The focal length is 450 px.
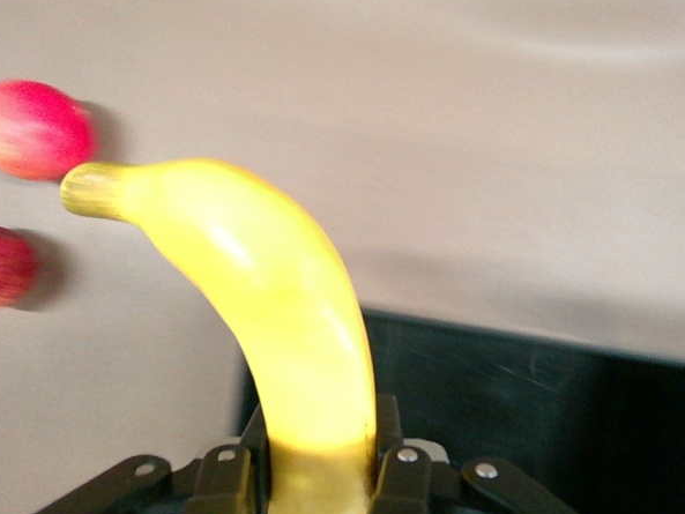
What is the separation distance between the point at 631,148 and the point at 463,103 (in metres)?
0.151

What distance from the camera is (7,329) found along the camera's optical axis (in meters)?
0.397

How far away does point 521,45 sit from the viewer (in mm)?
384

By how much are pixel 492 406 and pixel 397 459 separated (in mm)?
300

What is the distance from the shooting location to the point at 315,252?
115 mm

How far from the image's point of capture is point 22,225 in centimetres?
39.7

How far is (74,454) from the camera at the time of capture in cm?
39.5

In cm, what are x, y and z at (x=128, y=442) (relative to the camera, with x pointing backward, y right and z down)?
(-39.4, -18.8, 16.4)

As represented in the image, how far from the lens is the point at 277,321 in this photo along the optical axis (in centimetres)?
11.1

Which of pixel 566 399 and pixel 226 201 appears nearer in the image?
pixel 226 201

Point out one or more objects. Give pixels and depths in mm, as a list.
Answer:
- black box (537, 406): 380 mm
- yellow banana (284, 315): 111 mm

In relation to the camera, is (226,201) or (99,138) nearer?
(226,201)

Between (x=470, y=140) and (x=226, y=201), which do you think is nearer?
(x=226, y=201)

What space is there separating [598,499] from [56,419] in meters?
0.482

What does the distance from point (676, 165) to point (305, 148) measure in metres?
0.323

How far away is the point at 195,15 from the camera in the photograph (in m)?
0.393

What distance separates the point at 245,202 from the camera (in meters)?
0.114

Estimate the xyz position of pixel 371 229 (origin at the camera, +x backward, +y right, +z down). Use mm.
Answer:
(-387, 25, -24)
